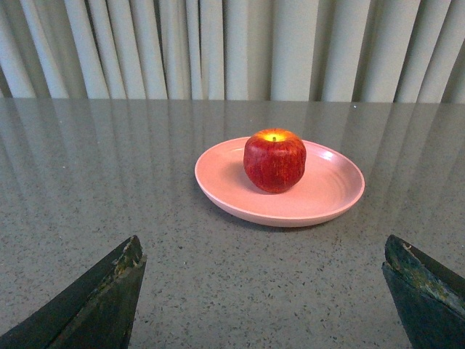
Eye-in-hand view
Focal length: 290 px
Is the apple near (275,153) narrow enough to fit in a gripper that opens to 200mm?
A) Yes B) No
A)
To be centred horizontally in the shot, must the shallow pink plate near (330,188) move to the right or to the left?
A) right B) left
B)
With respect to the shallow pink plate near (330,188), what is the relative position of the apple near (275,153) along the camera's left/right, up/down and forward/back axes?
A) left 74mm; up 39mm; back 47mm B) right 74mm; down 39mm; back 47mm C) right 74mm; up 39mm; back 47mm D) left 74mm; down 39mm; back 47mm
A)
